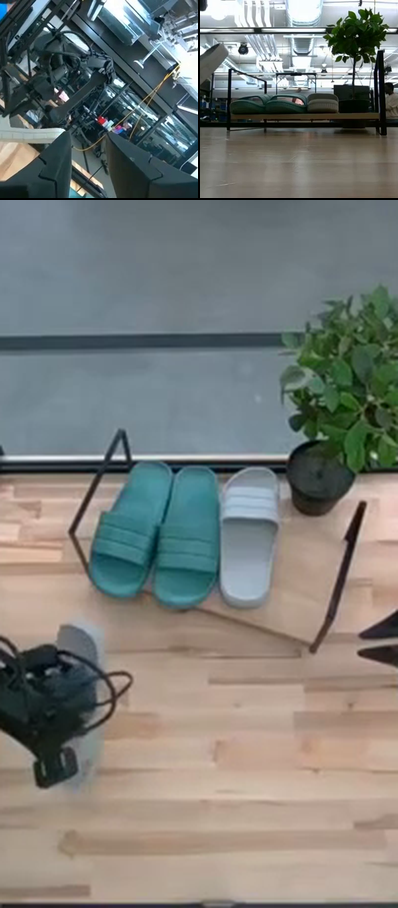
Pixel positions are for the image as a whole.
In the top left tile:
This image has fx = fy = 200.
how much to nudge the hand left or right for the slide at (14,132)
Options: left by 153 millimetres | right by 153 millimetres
left by 153 millimetres
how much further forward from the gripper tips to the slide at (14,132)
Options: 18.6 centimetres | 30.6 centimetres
30.6 centimetres
